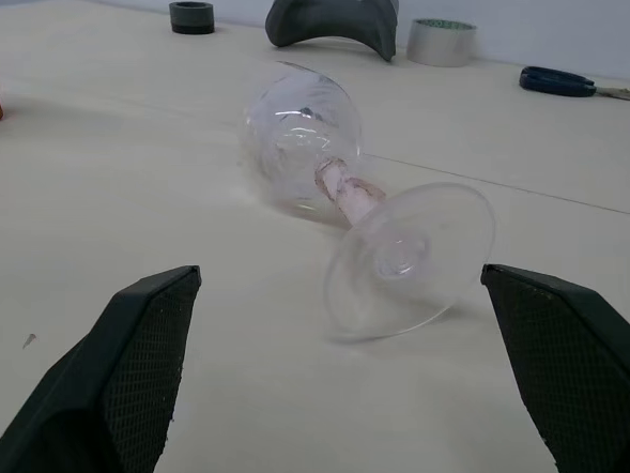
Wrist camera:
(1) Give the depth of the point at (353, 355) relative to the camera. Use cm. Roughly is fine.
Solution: 17 cm
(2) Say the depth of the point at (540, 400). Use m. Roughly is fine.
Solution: 0.08 m
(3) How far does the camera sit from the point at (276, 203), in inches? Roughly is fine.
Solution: 10 in
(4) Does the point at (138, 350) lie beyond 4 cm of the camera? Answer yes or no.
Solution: yes
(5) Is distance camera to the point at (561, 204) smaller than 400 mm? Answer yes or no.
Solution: yes
